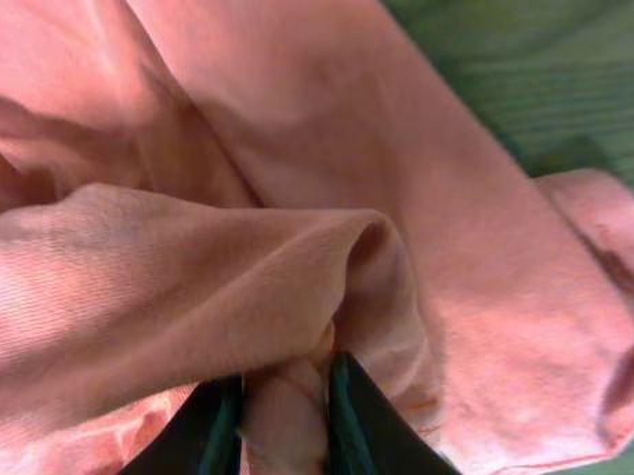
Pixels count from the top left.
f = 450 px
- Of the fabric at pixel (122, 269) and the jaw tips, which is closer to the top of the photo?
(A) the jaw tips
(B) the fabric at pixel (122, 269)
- B
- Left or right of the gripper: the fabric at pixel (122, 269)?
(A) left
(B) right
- A
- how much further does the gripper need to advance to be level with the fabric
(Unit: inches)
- 0.6 in
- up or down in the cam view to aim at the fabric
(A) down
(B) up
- B
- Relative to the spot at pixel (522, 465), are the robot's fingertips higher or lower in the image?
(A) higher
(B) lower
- A
